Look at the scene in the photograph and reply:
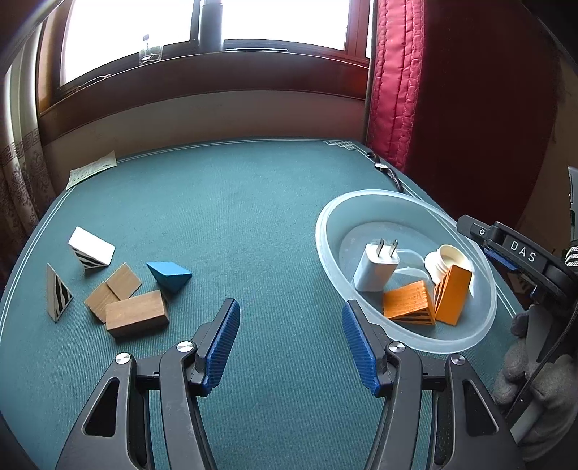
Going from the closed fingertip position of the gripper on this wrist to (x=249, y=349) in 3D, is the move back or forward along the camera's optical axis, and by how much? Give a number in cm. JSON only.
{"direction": "forward", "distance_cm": 2.3}

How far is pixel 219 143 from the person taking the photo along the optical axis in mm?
457

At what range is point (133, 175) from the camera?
1.108 feet

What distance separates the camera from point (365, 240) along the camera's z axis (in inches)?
10.01

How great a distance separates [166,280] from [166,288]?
0.063ft

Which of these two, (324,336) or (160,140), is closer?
(324,336)

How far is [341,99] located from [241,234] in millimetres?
527

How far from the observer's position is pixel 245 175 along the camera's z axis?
1.131 feet

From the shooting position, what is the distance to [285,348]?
0.157 metres

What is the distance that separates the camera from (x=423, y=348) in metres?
0.126

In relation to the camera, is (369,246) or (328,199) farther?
(328,199)

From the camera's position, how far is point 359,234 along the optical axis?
262 millimetres

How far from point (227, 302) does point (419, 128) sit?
1.595 feet

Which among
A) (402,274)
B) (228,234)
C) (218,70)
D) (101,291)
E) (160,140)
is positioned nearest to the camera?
(101,291)

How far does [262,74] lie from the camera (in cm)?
43.6

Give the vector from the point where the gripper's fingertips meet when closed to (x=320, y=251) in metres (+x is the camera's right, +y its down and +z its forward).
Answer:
(0.027, -0.029, 0.059)

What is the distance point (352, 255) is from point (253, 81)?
0.496 meters

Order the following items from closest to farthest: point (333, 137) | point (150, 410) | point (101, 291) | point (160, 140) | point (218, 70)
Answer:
point (150, 410)
point (101, 291)
point (218, 70)
point (160, 140)
point (333, 137)

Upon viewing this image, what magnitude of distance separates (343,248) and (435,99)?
0.407 m

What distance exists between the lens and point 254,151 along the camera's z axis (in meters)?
0.427

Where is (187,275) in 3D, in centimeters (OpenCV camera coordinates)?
(-9.5, 2.8, 19.0)

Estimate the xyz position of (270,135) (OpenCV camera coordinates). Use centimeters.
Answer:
(-5.1, -29.5, 54.3)

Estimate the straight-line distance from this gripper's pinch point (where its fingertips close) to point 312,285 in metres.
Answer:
0.076

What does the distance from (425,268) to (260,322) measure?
0.195 m

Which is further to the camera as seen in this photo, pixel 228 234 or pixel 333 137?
pixel 333 137

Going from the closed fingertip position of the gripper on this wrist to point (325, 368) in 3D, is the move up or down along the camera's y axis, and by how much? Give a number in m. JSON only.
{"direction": "down", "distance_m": 0.057}

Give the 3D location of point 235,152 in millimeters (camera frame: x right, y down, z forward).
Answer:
(-110, -189, 418)
